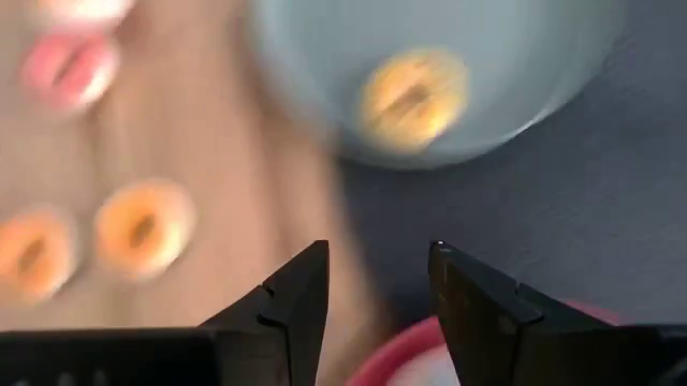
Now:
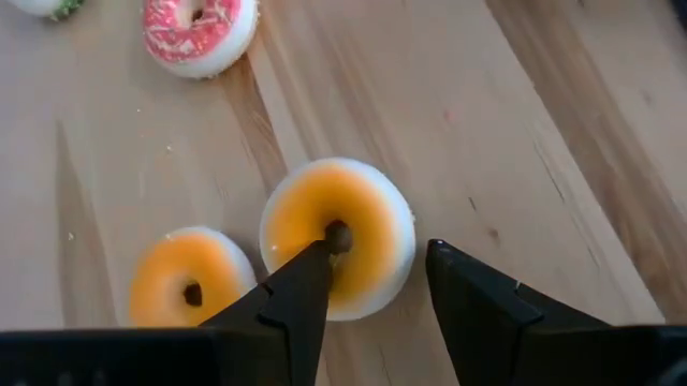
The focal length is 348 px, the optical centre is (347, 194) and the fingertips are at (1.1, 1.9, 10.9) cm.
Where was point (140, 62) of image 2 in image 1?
[20, 93]
